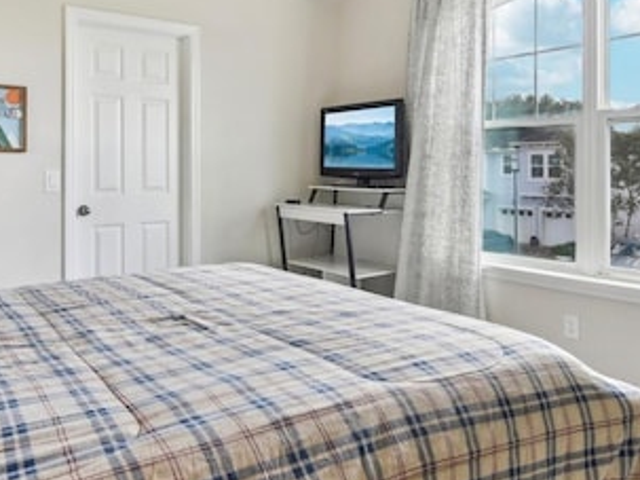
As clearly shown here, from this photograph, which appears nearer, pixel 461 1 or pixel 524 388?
pixel 524 388

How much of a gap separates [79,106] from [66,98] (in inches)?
4.9

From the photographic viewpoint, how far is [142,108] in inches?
143

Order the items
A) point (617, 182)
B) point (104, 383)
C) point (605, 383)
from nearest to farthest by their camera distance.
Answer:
point (104, 383)
point (605, 383)
point (617, 182)

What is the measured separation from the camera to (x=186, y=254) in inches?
153

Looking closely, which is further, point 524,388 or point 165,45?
point 165,45

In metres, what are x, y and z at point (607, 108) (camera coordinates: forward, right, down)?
(2.95, 1.41, -0.66)

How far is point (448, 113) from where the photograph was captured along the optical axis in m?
3.41

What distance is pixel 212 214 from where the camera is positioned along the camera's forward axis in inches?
154

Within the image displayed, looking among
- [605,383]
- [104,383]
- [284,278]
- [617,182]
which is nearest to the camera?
[104,383]

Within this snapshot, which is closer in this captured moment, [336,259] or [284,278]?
[284,278]

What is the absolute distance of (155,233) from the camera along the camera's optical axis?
379 centimetres

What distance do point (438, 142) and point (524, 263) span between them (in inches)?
32.2

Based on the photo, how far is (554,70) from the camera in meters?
3.17

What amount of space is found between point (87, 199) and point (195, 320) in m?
2.20

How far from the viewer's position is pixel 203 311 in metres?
1.67

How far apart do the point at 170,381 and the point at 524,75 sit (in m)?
2.85

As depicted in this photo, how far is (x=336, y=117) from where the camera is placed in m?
4.11

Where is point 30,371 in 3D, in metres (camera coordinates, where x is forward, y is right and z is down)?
(1.20, -0.58, 0.25)

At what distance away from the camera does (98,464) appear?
0.85m

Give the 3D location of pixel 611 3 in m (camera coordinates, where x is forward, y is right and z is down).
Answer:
(2.88, 1.43, -1.17)

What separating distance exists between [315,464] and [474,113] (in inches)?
105

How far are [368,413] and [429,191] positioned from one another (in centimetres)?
258
